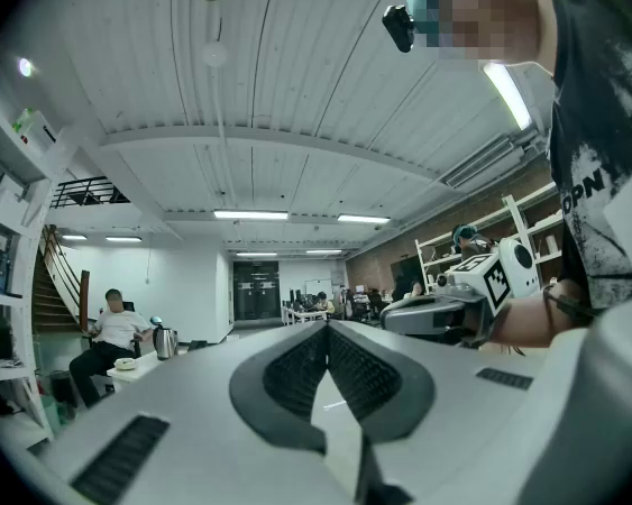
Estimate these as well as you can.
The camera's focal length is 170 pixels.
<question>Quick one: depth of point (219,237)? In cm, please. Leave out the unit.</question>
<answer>437.0</answer>
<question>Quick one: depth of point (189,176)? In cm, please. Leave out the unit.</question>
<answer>209.7</answer>
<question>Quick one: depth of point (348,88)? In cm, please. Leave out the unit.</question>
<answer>118.0</answer>
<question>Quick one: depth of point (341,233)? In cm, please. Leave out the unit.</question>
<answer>501.0</answer>
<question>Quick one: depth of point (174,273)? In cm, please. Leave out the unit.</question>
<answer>372.5</answer>
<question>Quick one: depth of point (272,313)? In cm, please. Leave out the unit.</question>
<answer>525.5</answer>
